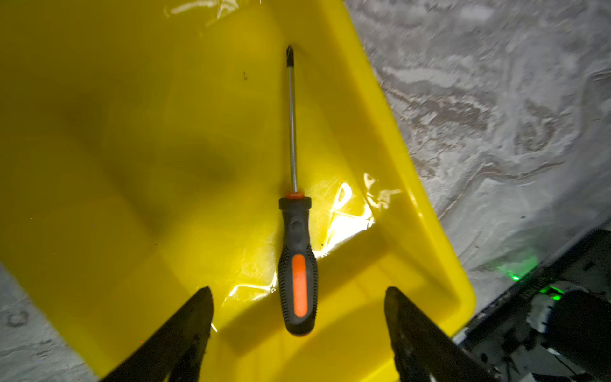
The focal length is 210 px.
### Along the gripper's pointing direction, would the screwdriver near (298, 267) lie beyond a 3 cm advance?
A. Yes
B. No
A. Yes

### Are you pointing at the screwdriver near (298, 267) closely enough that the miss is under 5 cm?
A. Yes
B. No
A. Yes

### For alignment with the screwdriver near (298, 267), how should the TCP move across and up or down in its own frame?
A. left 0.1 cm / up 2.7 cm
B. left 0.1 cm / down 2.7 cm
B. left 0.1 cm / down 2.7 cm

